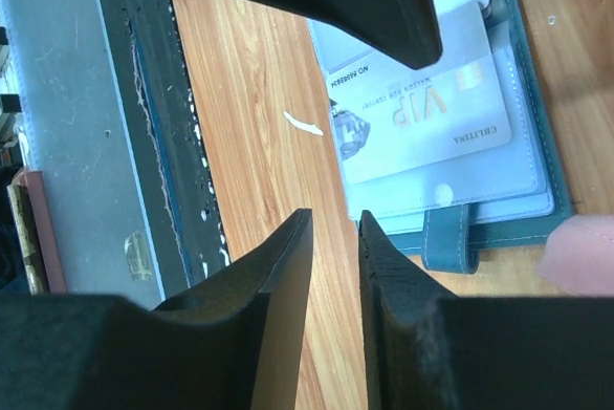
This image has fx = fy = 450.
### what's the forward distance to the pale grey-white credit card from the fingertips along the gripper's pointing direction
It's 5.2 centimeters.

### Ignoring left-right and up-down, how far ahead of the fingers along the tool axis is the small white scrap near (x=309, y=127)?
9.5 centimeters or so.

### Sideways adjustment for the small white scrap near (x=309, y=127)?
About 1.7 centimeters to the left, I think.

